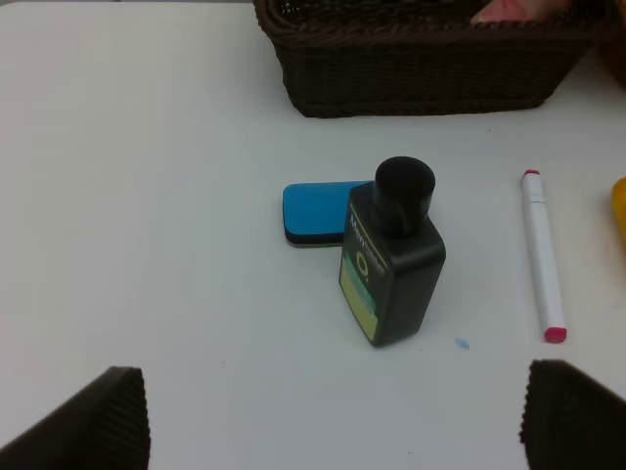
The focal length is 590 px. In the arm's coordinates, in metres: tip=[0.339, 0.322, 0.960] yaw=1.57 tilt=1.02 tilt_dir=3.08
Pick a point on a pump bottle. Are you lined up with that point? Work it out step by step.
Pump bottle: at (391, 258)
Going straight down, the gripper lands: below the picture
Offset right in the picture ~ 0.051 m
Offset up in the picture ~ 0.129 m
Picture right, in the arm's axes = (cos(yaw), sin(yaw)) = (cos(1.57), sin(1.57)) = (0.001, 1.000)
Picture up, in the arm's axes = (-sin(yaw), cos(yaw)) = (-1.000, 0.001)
Move = offset right * picture right + offset up * picture up = 0.051 * (0.001, 1.000) + 0.129 * (-1.000, 0.001) = (-0.129, 0.051) m
New position = tip + move = (0.339, 0.322) + (-0.129, 0.051) = (0.210, 0.373) m
Distance to move = sqrt((-0.129)**2 + 0.051**2) = 0.139 m
Lined up (within 0.02 m)? 0.139 >= 0.02, so no
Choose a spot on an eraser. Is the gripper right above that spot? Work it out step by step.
Eraser: at (318, 211)
Going straight down, the gripper lands: below the picture
Offset right in the picture ~ 0.020 m
Offset up in the picture ~ 0.225 m
Picture right, in the arm's axes = (cos(yaw), sin(yaw)) = (cos(1.57), sin(1.57)) = (0.001, 1.000)
Picture up, in the arm's axes = (-sin(yaw), cos(yaw)) = (-1.000, 0.001)
Move = offset right * picture right + offset up * picture up = 0.020 * (0.001, 1.000) + 0.225 * (-1.000, 0.001) = (-0.225, 0.020) m
New position = tip + move = (0.339, 0.322) + (-0.225, 0.020) = (0.114, 0.342) m
Distance to move = sqrt((-0.225)**2 + 0.020**2) = 0.226 m
Lined up (within 0.02 m)? 0.226 >= 0.02, so no
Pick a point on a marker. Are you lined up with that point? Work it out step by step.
Marker: at (543, 257)
Going straight down, the gripper lands: below the picture
Offset right in the picture ~ 0.184 m
Offset up in the picture ~ 0.190 m
Picture right, in the arm's axes = (cos(yaw), sin(yaw)) = (cos(1.57), sin(1.57)) = (0.001, 1.000)
Picture up, in the arm's axes = (-sin(yaw), cos(yaw)) = (-1.000, 0.001)
Move = offset right * picture right + offset up * picture up = 0.184 * (0.001, 1.000) + 0.190 * (-1.000, 0.001) = (-0.190, 0.184) m
New position = tip + move = (0.339, 0.322) + (-0.190, 0.184) = (0.149, 0.506) m
Distance to move = sqrt((-0.190)**2 + 0.184**2) = 0.264 m
Lined up (within 0.02 m)? 0.264 >= 0.02, so no
